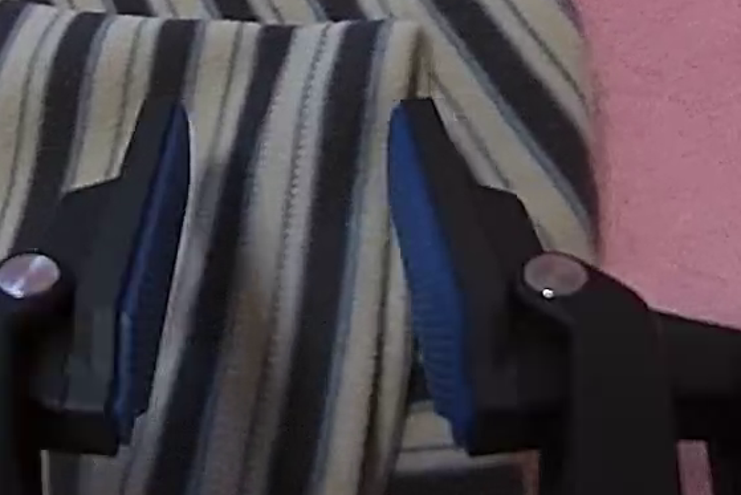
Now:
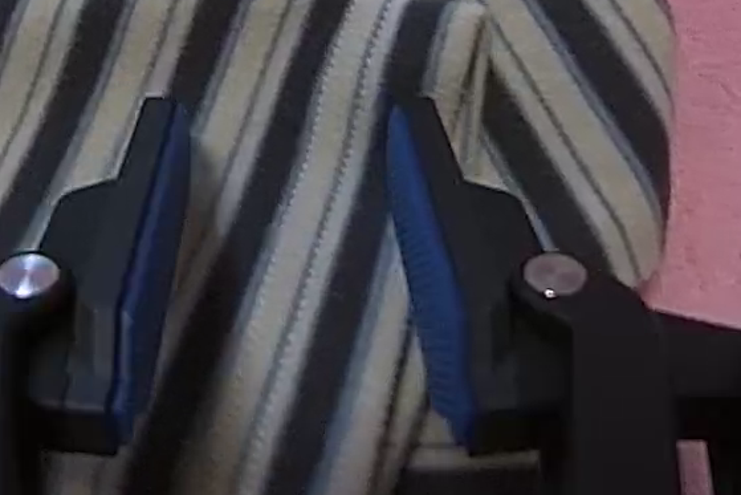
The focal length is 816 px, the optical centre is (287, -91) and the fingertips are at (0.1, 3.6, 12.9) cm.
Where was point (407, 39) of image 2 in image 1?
[345, 67]
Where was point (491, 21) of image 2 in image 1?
[424, 35]
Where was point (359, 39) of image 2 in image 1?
[301, 73]
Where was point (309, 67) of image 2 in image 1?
[259, 107]
